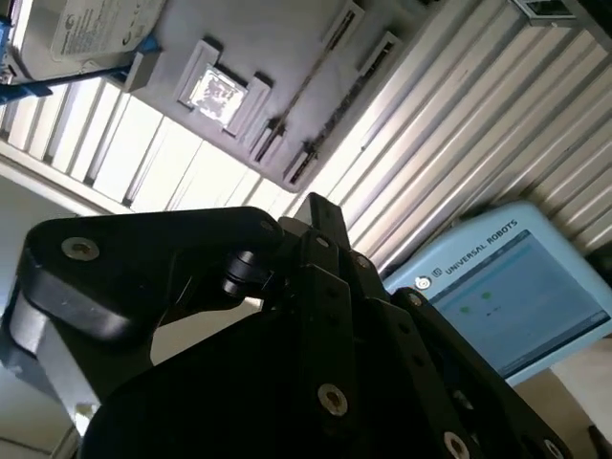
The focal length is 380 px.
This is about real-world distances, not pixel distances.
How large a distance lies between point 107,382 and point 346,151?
12.21 inches

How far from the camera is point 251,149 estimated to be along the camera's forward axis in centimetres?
33.5

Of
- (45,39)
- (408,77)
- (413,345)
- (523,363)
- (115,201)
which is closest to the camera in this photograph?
(413,345)

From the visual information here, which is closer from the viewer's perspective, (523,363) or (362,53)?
(362,53)

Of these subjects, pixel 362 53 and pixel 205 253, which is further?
pixel 362 53

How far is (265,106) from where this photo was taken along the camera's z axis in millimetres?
320

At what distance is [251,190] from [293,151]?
60mm

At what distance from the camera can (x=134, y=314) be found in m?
0.066

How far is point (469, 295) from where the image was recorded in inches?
15.39

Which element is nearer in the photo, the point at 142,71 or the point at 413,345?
the point at 413,345

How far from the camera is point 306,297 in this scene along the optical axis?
85mm

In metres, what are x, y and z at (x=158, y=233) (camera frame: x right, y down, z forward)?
(-0.034, 0.001, 0.087)

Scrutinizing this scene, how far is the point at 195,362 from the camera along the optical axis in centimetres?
6.7

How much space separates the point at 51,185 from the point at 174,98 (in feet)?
0.554

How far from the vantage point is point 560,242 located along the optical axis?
35.4cm

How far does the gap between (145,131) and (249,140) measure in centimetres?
9.7

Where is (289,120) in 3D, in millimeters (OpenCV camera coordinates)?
(-14, -94, 326)

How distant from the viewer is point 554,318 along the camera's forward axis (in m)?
0.403

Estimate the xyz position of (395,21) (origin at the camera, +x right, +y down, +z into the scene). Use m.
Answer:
(0.069, -0.160, 0.289)

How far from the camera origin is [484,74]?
12.28 inches

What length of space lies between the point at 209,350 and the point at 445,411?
4.5 cm

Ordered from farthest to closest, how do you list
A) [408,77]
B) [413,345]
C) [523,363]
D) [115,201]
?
[523,363], [115,201], [408,77], [413,345]

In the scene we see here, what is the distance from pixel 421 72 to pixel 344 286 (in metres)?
0.273
